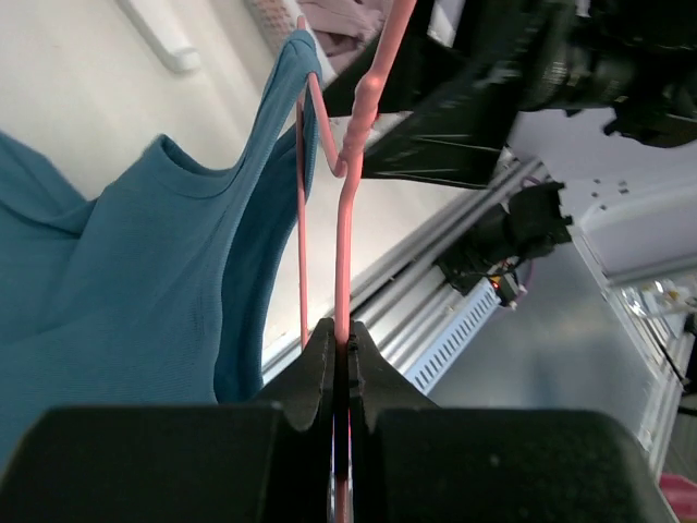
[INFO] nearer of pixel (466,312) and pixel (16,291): Pixel (16,291).
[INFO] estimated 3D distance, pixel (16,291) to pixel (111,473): 37.3 cm.
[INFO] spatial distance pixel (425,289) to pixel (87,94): 43.6 cm.
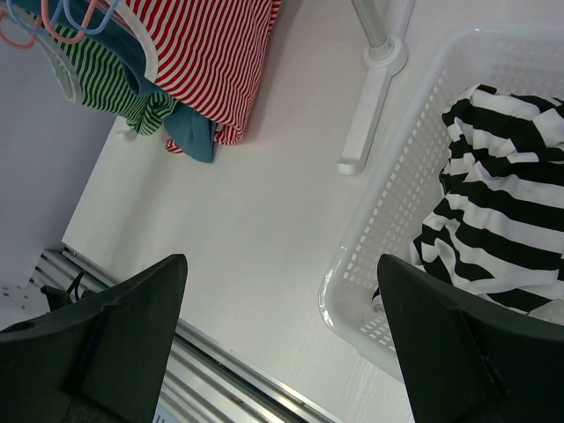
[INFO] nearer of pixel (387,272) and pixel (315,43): Pixel (387,272).
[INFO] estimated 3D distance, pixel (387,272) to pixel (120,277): 62.6 cm.
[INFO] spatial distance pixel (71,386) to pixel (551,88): 45.5 cm.
